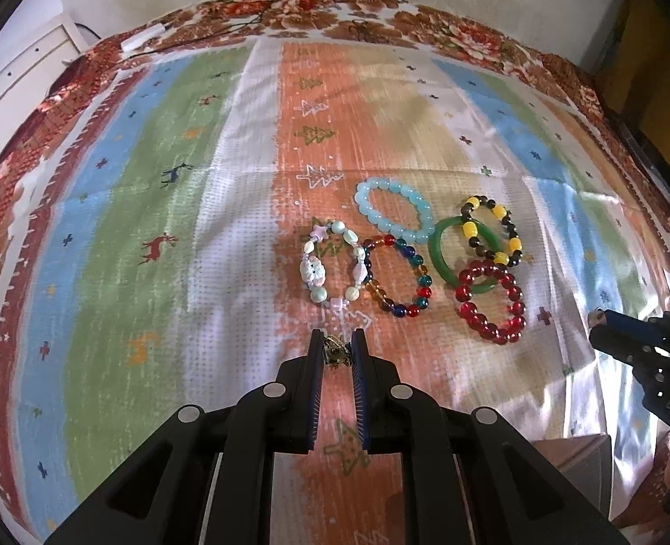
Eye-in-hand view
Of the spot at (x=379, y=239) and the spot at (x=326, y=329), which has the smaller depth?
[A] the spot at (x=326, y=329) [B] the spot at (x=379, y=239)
A

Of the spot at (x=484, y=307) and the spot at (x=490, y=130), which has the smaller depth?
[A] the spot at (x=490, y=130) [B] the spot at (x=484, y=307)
B

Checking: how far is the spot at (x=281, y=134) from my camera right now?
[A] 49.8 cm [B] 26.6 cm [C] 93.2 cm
B

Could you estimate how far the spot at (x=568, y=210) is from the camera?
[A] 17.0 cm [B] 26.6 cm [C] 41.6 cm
B

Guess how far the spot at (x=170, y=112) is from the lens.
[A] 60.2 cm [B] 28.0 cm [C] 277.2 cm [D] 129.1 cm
B

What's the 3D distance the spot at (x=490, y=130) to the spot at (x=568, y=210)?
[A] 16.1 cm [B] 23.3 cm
A

